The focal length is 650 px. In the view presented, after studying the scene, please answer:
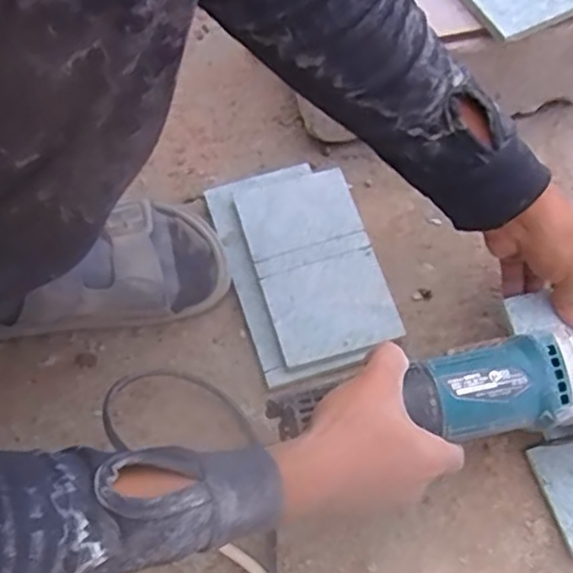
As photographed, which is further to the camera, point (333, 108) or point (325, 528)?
point (325, 528)

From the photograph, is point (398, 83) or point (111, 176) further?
point (398, 83)

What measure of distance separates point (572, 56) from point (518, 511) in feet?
1.330

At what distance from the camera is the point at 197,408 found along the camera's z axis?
1.700ft

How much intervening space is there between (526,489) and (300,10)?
0.370 m

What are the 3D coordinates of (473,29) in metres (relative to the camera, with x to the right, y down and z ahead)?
(0.157, -0.211, 0.577)

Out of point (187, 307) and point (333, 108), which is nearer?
point (333, 108)

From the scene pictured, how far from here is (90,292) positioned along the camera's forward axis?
1.671 ft

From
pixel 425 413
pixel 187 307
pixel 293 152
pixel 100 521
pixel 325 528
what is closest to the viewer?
pixel 100 521

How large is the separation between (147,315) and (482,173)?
277mm

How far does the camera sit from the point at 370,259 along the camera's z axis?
1.850 feet

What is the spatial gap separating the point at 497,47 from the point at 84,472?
0.486 meters

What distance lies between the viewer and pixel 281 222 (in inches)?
23.01

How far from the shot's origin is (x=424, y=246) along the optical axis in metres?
0.603

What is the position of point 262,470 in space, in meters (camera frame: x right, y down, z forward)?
(-0.012, 0.094, 0.323)

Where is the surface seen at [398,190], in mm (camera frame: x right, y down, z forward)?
(107, -87, 631)

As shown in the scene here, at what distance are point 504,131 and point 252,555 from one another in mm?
335

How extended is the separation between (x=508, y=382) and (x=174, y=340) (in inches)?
10.89

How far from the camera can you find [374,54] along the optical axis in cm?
38.8

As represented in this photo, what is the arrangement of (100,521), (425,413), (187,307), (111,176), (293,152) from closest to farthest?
(100,521)
(111,176)
(425,413)
(187,307)
(293,152)

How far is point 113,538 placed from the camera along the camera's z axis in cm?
28.7

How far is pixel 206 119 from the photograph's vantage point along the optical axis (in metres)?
0.667

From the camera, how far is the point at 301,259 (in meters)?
0.565
